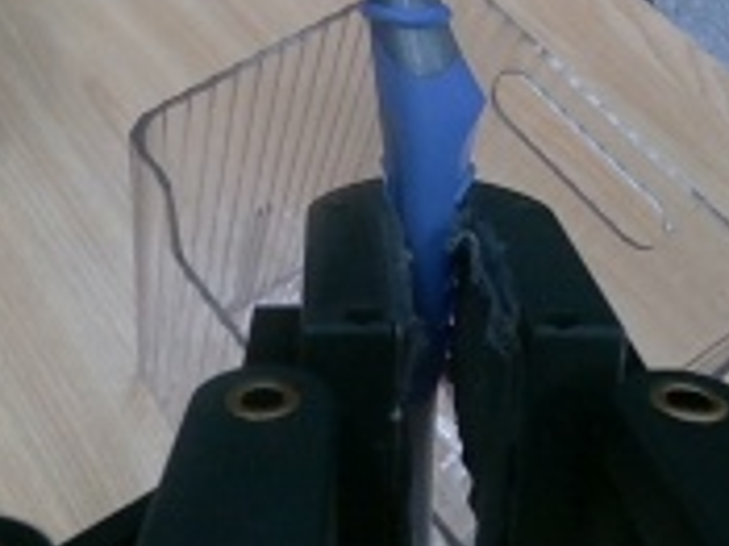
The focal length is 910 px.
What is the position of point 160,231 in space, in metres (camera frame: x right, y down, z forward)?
(-0.042, -0.009, 0.185)

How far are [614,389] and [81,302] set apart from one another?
22.1 centimetres

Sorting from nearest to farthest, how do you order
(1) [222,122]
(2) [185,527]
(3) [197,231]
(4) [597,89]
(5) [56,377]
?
(2) [185,527] → (1) [222,122] → (3) [197,231] → (5) [56,377] → (4) [597,89]

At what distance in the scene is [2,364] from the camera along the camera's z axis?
0.254 metres

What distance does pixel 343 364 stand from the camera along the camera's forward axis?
0.258 ft

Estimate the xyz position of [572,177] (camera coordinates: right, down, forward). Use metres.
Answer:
(0.049, -0.023, 0.213)

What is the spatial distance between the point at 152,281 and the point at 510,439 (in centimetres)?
14.2

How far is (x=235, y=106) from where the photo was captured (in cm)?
19.8

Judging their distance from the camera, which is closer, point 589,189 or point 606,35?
point 589,189

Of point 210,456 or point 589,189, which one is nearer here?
point 210,456

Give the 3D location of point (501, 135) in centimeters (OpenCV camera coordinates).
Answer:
(3.4, -3.4, 22.2)

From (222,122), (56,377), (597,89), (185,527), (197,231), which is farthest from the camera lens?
(597,89)

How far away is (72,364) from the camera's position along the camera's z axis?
10.23 inches

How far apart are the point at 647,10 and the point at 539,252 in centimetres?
36.3

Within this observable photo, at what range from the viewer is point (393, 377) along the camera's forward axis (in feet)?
0.260

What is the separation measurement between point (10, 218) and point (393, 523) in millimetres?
231

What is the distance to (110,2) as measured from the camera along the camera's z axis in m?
0.339

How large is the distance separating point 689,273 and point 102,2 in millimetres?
243

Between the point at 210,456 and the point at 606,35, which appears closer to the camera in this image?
the point at 210,456

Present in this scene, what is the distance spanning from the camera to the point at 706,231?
0.628 ft

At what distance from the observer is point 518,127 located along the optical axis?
219mm

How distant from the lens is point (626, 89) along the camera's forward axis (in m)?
0.383
